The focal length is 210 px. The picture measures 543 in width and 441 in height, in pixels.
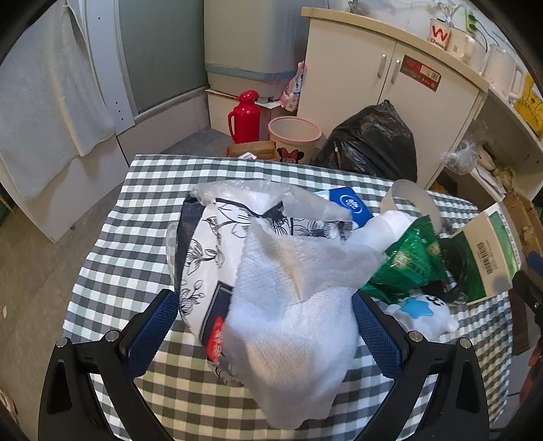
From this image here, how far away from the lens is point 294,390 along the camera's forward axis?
75mm

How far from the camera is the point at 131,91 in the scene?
2.253ft

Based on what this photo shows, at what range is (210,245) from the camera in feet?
0.299

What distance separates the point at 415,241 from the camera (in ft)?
0.464

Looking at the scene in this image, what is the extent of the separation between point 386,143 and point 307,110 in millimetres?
423

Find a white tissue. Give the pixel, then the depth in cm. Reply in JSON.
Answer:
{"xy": [288, 322], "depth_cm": 8.5}

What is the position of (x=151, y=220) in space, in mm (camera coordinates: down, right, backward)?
(-13, -115, -194)

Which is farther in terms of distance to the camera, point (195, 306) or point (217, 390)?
point (217, 390)

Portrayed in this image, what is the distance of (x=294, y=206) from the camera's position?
0.100 m

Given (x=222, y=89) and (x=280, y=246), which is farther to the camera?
(x=222, y=89)

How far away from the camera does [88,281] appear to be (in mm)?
145

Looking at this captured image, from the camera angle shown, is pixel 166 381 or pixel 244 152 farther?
pixel 244 152

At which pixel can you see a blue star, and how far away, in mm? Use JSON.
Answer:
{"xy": [421, 312], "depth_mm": 112}

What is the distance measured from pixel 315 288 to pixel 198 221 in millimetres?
63

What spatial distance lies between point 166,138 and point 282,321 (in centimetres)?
125.8

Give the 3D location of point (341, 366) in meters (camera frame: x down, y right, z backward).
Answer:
(0.066, 0.039, -0.083)

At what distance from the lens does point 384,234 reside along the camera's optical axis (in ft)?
0.509

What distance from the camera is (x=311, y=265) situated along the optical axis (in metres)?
0.090

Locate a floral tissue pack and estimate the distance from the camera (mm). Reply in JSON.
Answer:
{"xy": [204, 258], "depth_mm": 91}

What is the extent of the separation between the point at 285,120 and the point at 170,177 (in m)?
0.833
